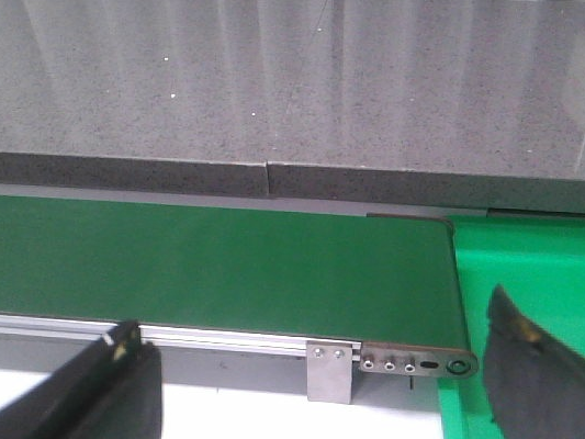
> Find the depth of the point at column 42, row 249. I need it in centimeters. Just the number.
47.6
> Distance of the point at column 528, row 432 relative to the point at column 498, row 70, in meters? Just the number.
0.715
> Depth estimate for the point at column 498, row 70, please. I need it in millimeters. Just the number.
725
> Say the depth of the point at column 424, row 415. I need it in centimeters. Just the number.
41.7
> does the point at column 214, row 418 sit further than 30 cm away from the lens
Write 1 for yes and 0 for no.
1
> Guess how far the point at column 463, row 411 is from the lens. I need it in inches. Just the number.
16.4
